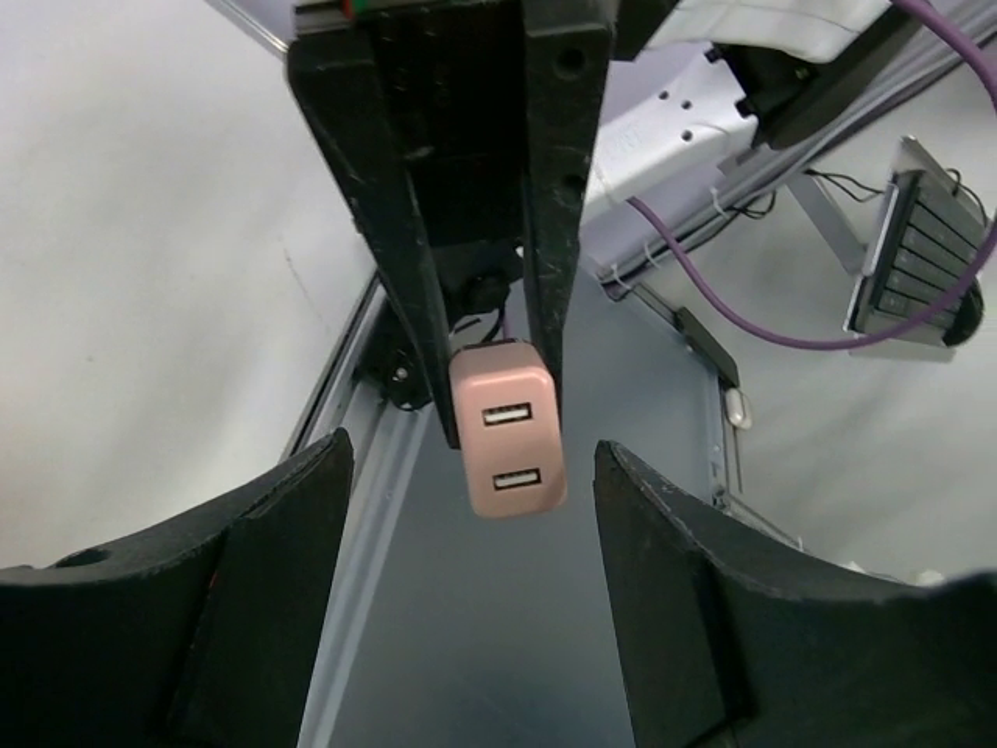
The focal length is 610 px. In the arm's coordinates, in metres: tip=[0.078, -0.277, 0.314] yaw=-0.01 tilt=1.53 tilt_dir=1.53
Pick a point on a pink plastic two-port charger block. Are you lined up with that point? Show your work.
Pink plastic two-port charger block: at (507, 444)
Where the gripper would land if lowered straight down: (462, 456)
Error right in the image ≈ 0.010 m
Error up in the image ≈ 0.004 m
Image right, in the arm's axes = (cos(yaw), sin(yaw)) = (cos(-0.01), sin(-0.01)) = (1.000, -0.010)
Image up, in the arm's axes = (-sin(yaw), cos(yaw)) = (0.010, 1.000)
Move = error right × image right + error up × image up = 0.010 × (1.000, -0.010) + 0.004 × (0.010, 1.000) = (0.010, 0.004) m
New position = tip + move = (0.078, -0.277) + (0.010, 0.004) = (0.088, -0.273) m
Distance to move = √(0.010² + 0.004²) = 0.011 m
Lined up (within 0.02 m)? 0.011 < 0.02, so yes
